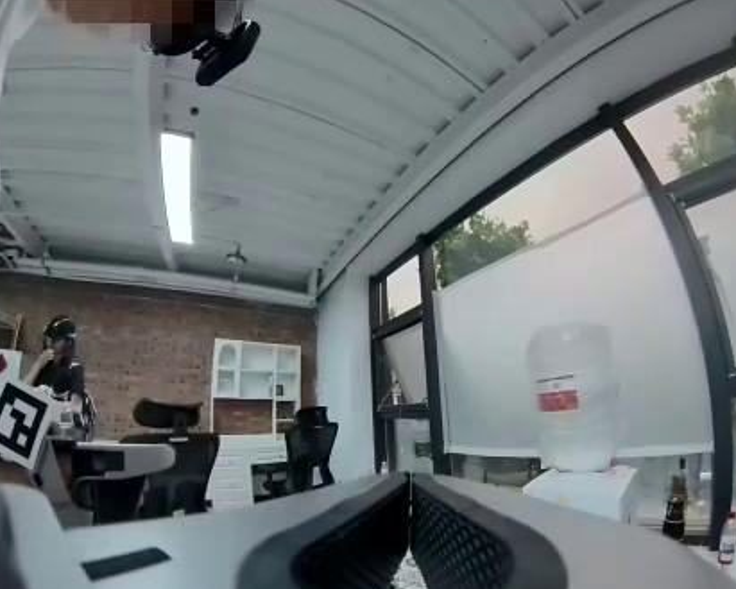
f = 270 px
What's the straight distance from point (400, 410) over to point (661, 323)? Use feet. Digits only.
6.6
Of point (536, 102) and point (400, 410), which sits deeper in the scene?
point (400, 410)
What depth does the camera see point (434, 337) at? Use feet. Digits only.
6.7
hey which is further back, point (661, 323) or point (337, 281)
point (337, 281)
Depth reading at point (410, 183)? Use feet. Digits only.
6.5
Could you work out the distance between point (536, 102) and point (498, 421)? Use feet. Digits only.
6.3
